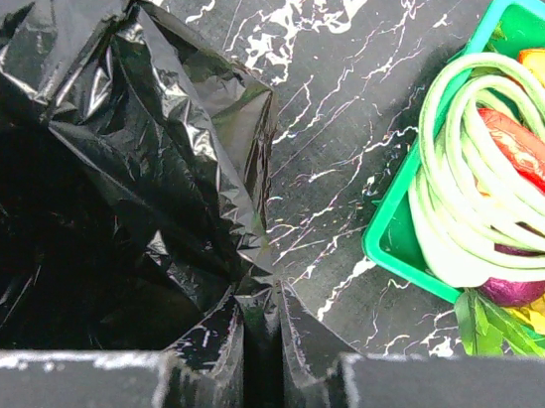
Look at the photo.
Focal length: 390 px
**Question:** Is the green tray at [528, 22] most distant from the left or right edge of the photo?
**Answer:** left

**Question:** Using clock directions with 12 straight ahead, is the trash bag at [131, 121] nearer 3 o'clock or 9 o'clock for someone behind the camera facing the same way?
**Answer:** 9 o'clock

